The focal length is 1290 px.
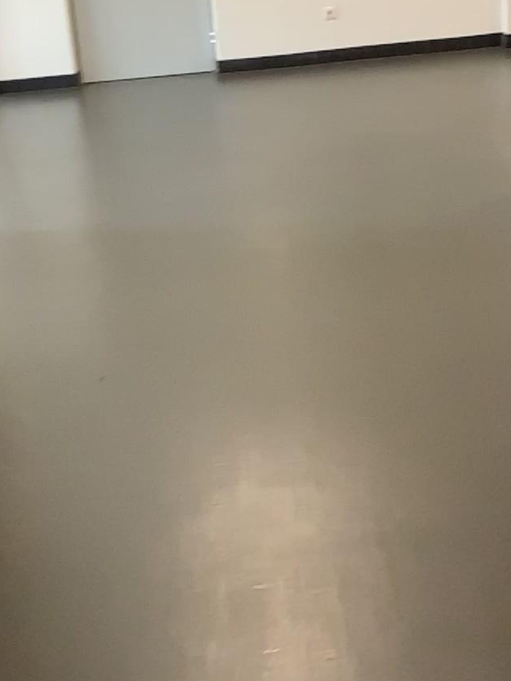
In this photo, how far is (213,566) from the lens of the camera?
2970 millimetres

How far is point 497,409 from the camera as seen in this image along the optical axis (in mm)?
3607

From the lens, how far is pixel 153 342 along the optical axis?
14.0ft

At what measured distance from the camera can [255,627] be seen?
2749mm

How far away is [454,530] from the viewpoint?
10.00 feet

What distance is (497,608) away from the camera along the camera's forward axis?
2.75m

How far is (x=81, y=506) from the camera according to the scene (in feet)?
10.7

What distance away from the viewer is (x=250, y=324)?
4.35m

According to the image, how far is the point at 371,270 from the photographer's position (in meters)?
4.75
